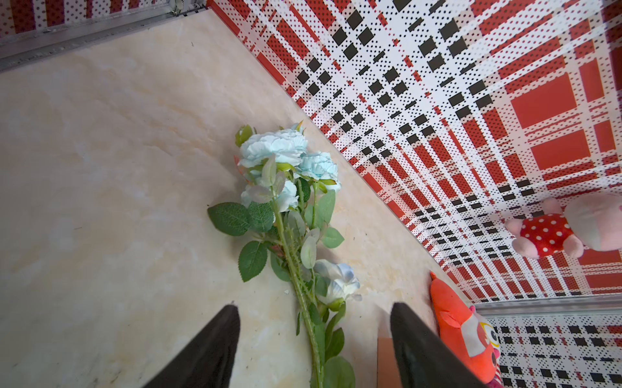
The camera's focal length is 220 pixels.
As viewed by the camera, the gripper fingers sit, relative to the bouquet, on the right.
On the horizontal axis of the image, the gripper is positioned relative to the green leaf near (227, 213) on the right.
